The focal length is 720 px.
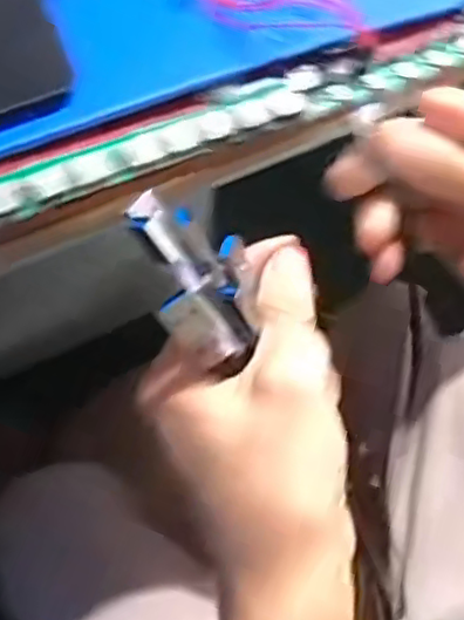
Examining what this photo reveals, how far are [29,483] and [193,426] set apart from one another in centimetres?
42.4

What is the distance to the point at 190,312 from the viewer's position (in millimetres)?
219

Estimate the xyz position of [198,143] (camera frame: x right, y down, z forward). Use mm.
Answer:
(-15, -73, 306)

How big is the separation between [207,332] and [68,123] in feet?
0.465

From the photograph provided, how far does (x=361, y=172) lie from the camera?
25.2 cm

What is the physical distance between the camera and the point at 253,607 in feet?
0.711

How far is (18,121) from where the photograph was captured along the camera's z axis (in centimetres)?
30.6

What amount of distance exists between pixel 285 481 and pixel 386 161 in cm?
11.3

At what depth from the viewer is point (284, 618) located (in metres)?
0.216

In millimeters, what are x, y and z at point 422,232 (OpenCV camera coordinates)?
(74, -31, 281)

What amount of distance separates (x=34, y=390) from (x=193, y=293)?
0.789m

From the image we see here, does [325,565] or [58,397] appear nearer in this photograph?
[325,565]

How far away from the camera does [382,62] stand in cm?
35.0

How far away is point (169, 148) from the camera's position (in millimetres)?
301

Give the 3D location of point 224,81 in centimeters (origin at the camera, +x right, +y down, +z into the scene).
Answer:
(-0.4, -10.9, 32.9)

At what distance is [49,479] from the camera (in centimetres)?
61.1

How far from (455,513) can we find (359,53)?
0.306 metres

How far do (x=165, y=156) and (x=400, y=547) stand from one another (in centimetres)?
33.0

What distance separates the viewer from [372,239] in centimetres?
25.9
